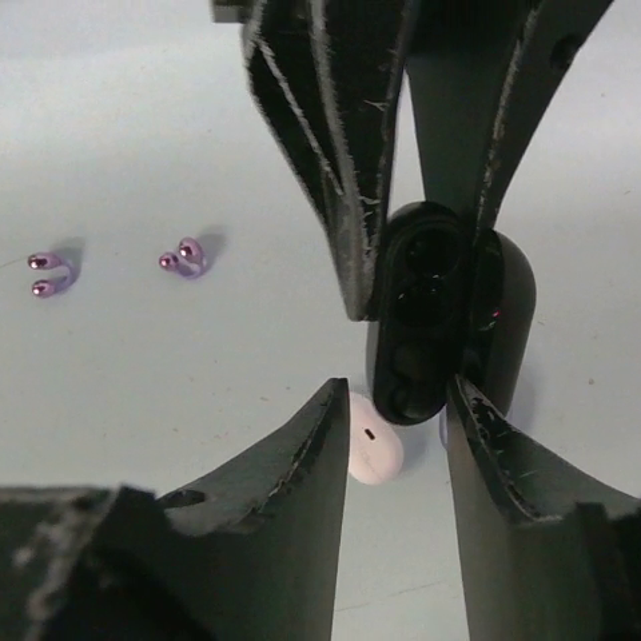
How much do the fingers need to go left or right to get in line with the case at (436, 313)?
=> right: 1.0 cm
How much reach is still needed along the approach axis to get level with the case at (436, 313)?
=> 1.8 cm
